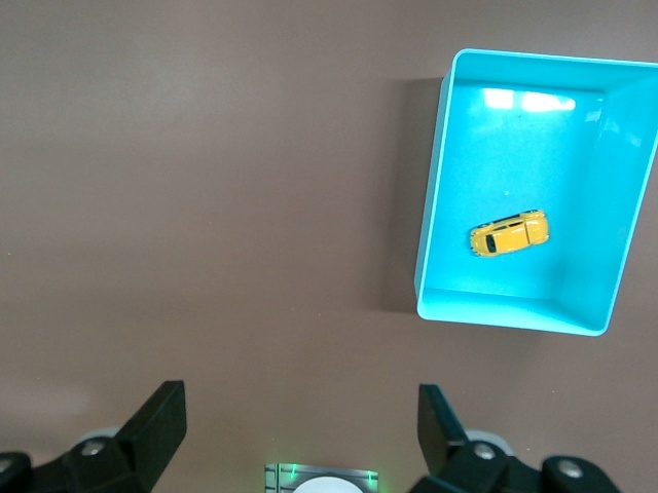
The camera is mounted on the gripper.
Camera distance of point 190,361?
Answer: Approx. 65.0 cm.
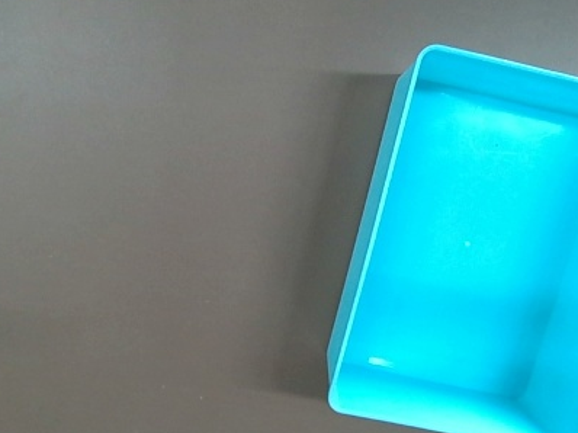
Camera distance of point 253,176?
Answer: Approx. 56.5 cm.
